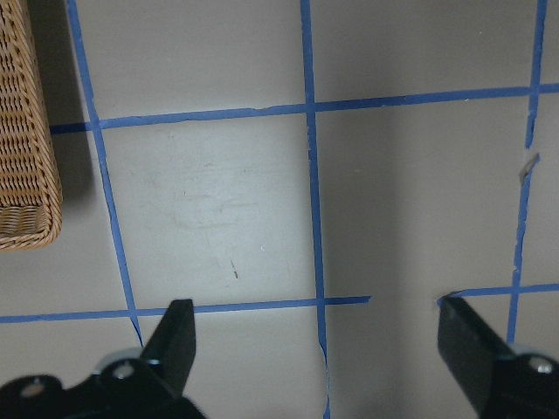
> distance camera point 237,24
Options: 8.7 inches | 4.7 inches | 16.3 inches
16.3 inches
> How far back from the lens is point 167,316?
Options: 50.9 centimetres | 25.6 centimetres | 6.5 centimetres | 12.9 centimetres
12.9 centimetres
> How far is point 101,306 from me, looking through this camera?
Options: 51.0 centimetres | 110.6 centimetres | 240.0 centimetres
51.0 centimetres
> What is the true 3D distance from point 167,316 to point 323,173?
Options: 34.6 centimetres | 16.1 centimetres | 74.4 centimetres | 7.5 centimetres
34.6 centimetres
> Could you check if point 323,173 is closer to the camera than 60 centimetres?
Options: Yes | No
Yes
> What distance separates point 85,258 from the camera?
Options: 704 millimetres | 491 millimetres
491 millimetres
